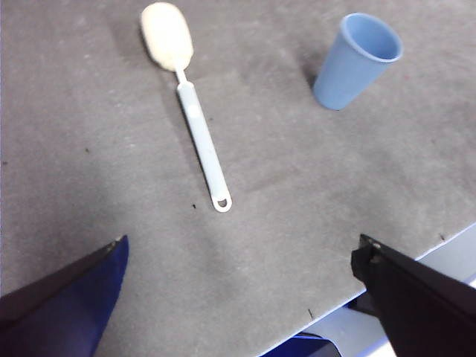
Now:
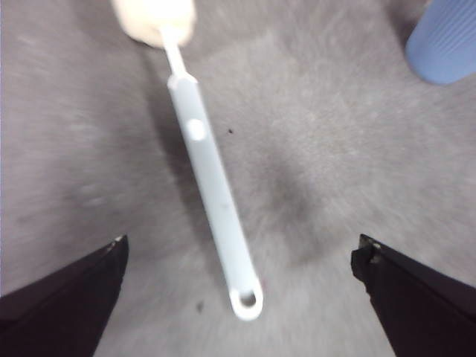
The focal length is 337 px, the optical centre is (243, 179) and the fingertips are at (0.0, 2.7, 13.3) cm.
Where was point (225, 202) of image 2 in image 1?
[211, 149]
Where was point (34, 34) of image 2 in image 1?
[91, 52]
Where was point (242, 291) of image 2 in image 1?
[219, 199]
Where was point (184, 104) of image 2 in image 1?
[187, 97]
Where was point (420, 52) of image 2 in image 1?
[319, 89]
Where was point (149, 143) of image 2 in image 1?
[163, 119]
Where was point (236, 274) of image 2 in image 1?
[216, 189]
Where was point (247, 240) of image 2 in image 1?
[222, 172]
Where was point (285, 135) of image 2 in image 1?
[243, 125]
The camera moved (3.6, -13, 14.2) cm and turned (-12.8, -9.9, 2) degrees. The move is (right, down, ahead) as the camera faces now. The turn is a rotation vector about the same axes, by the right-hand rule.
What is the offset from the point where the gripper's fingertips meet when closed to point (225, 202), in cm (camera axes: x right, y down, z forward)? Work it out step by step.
In image 1: (211, 149)
Lens distortion: small
Without the rotation = (211, 149) rotated by (12.8, 9.9, -2) degrees = (267, 70)
Shift in y = 70 − 202 = -132 px
Pixels from centre = 70 − 179 = -109 px
Depth = (focal length × move down − pixels from centre × move ahead) / shift = (337 × (-13) − (-109) × 14.2) / (-132) = (-4381 − (-1547.8)) / (-132) = -2833.2 / (-132) = 21.5 cm
Right of the camera = (x − centre x) × depth / focal length = (225 − 243) × 21.5 / 337 = -1.1 cm
Down from the camera = (y − centre y) × depth / focal length = (202 − 179) × 21.5 / 337 = 1.5 cm
Offset = (right, down, depth) − fingertips = (-1.1, 1.5, 21.5) − (0.0, 2.7, 13.3) = (-1.1, -1.2, 8.2) cm
Between the fingers? no
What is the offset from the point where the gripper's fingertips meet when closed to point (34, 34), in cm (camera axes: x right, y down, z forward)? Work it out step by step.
In image 1: (91, 52)
Lens distortion: small
Without the rotation = (91, 52) rotated by (12.8, 9.9, -2) degrees = (138, -27)
Shift in x = 138 − 34 = 104 px
Pixels from centre = 138 − 243 = -105 px
Depth = (focal length × move right − pixels from centre × move ahead) / shift = (337 × 3.6 − (-105) × 14.2) / 104 = (1213.2 − (-1491)) / 104 = 2704.2 / 104 = 26.0 cm
Right of the camera = (x − centre x) × depth / focal length = (34 − 243) × 26.0 / 337 = -16.1 cm
Down from the camera = (y − centre y) × depth / focal length = (34 − 179) × 26.0 / 337 = -11.2 cm
Offset = (right, down, depth) − fingertips = (-16.1, -11.2, 26.0) − (0.0, 2.7, 13.3) = (-16.1, -13.9, 12.7) cm
Between the fingers? no
